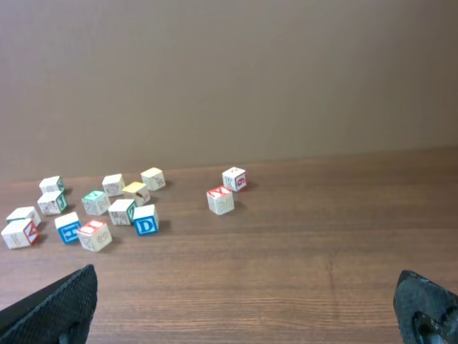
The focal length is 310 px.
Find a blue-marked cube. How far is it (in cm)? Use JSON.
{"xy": [146, 215], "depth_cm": 43.7}
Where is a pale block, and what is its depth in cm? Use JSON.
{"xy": [122, 206], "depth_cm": 46.5}
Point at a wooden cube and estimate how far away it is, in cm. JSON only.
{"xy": [18, 233], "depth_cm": 44.1}
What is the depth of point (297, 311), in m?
0.30
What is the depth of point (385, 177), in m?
0.52
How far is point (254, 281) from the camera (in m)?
0.34
